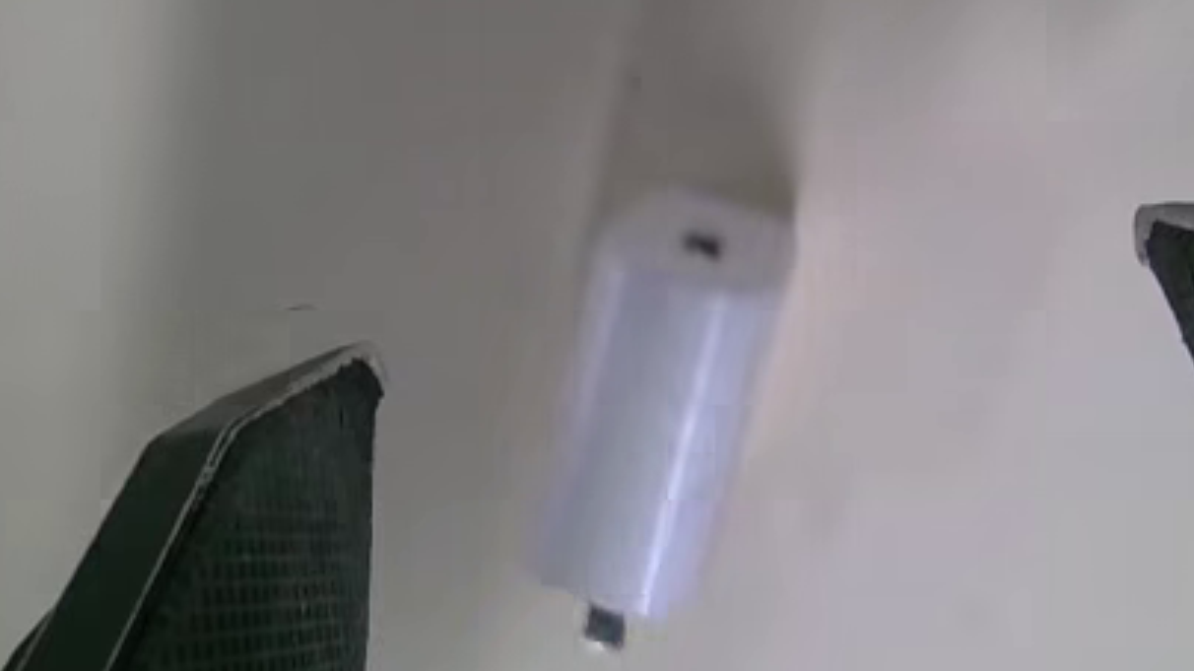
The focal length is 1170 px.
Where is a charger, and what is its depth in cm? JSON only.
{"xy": [675, 409], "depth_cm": 14.8}
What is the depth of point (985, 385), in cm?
15.0
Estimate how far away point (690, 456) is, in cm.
14.9
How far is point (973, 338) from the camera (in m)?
0.15
